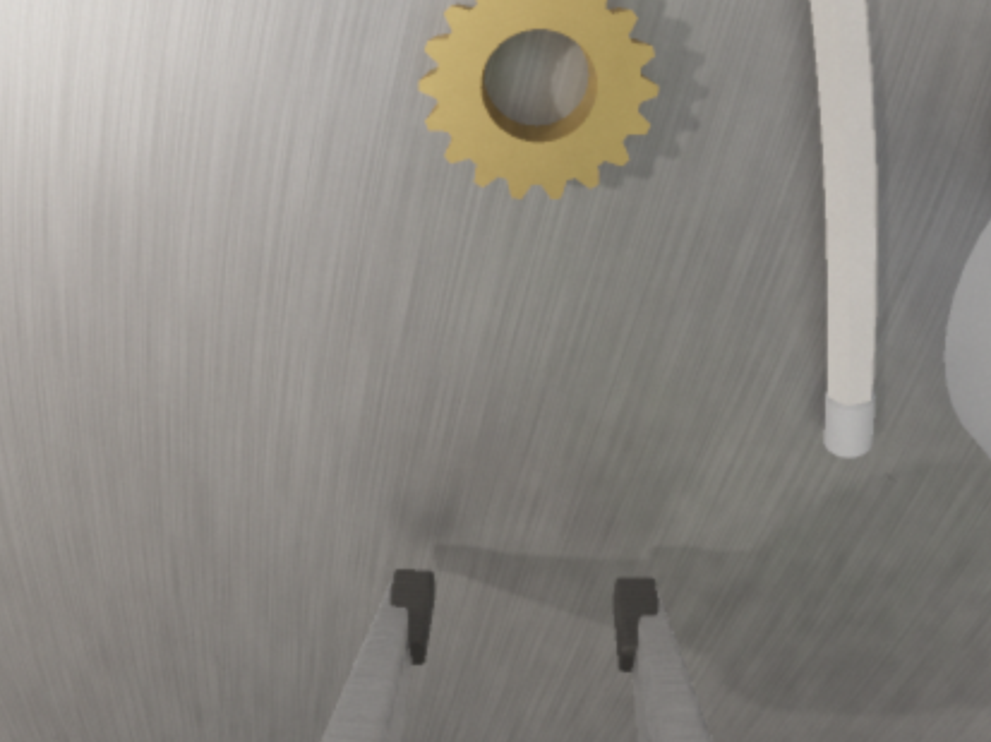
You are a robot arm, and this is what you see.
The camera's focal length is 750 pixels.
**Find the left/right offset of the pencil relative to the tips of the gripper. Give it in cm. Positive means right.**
4.9

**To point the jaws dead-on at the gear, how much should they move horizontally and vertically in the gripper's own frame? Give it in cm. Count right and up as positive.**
(0.7, 8.5)

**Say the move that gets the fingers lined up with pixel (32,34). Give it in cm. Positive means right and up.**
(-8.0, 10.6)

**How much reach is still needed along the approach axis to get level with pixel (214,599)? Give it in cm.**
0.6

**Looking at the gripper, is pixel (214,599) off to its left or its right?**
left

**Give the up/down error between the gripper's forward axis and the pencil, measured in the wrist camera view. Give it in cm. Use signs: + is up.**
7.9

